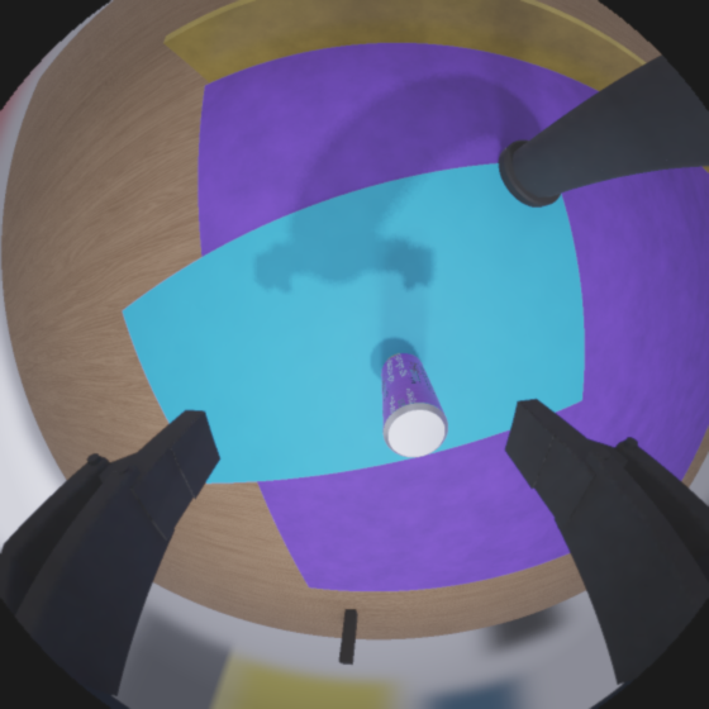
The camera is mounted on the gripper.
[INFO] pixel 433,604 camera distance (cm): 165.5
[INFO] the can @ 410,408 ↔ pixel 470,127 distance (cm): 33.9
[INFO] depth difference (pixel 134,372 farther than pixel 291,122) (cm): 85.1
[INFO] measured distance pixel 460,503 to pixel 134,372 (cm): 153.8
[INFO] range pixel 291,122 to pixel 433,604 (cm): 311.8
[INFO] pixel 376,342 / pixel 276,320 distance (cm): 12.6
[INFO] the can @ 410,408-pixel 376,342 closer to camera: can @ 410,408
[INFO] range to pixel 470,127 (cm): 22.4
